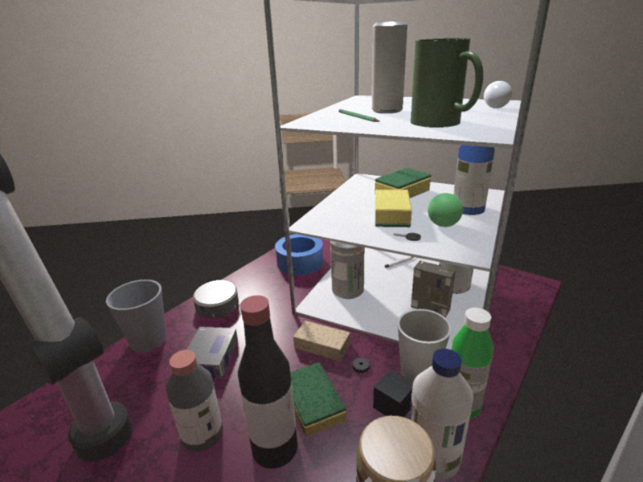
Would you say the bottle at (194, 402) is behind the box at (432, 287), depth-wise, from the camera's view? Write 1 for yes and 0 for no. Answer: 0
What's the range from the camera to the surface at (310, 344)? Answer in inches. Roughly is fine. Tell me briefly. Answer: Close to 26 inches.
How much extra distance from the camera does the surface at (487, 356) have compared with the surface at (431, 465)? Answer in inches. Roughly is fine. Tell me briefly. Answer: Roughly 6 inches.
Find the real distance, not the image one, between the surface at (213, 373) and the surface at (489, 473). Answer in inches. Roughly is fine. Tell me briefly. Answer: Best guess: 47 inches.
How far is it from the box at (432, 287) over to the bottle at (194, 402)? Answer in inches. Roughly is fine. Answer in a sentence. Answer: They're about 17 inches apart.
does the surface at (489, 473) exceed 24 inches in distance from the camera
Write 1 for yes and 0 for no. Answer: 1
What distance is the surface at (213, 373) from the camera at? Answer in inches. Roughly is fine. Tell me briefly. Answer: About 25 inches from the camera.
